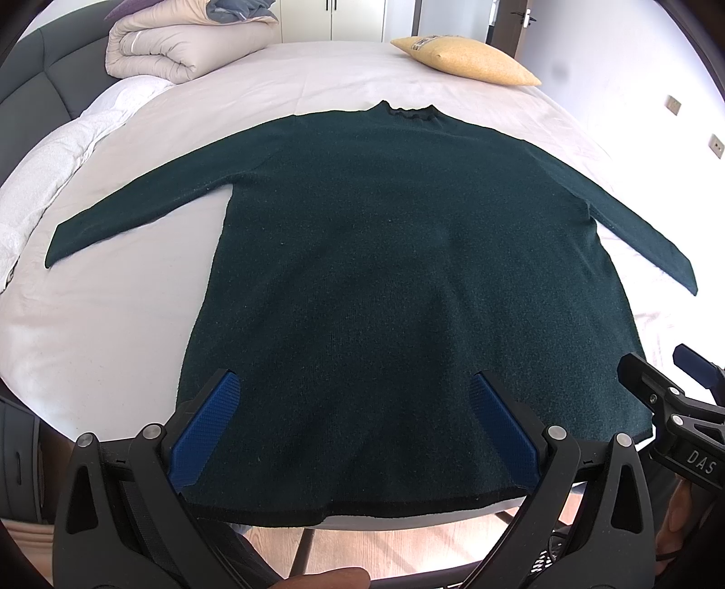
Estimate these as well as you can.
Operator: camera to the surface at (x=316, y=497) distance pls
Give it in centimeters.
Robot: 15.6 centimeters, roughly.
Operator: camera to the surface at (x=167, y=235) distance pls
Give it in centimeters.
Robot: 29.7 centimeters, roughly.
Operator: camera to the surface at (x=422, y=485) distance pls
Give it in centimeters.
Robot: 16.2 centimeters, roughly.
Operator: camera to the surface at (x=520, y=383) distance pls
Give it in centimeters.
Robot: 19.8 centimeters, roughly.
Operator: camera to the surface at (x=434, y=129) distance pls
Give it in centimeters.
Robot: 41.7 centimeters, roughly.
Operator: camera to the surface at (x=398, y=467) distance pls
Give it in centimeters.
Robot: 17.0 centimeters, roughly.
